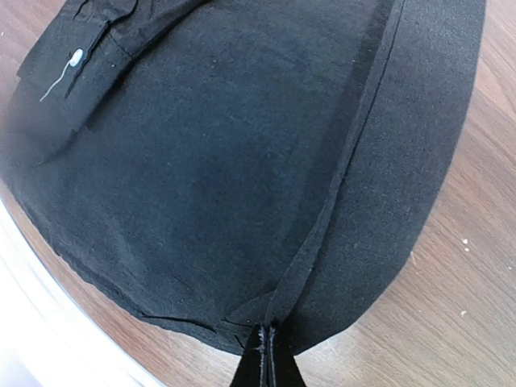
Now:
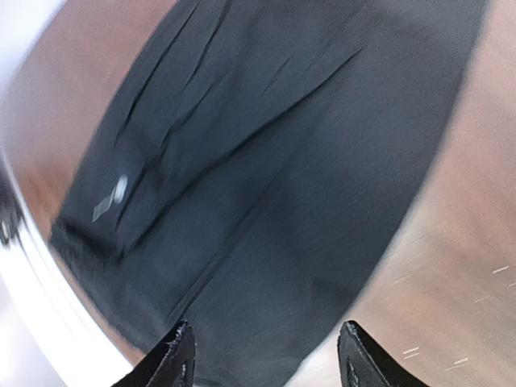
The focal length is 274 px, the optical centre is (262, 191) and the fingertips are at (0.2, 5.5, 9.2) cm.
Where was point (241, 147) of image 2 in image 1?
out of view
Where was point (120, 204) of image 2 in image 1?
[76, 66]
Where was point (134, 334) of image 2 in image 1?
[85, 259]
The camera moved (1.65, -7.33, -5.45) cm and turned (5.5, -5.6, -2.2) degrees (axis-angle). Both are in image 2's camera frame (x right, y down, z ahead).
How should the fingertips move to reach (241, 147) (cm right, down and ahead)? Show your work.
Match in image 1: out of view, so can't triangulate
Estimated depth ≈ 18.8 cm
Right of the camera = (x − centre x) × depth ÷ focal length = (241 − 262) × 18.8 ÷ 274 = -1.4 cm
Down from the camera = (y − centre y) × depth ÷ focal length = (147 − 191) × 18.8 ÷ 274 = -3.0 cm
From the fingertips = (right, down, depth) − fingertips = (-1.4, -3.0, 18.8) − (0.2, 5.5, 9.2) = (-1.6, -8.5, 9.6) cm
Would closing now pinch that exact spot? no
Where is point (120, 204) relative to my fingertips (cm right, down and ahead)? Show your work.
Match in image 1: (76, 66)
Lens distortion: too large to triangulate
Estimated depth ≈ 19.7 cm
Right of the camera ≈ -11.2 cm
Down from the camera ≈ 1.0 cm
From the fingertips = (right, down, depth) − fingertips = (-11.2, 1.0, 19.7) − (0.2, 5.5, 9.2) = (-11.4, -4.5, 10.5) cm
Would closing now pinch that exact spot? no
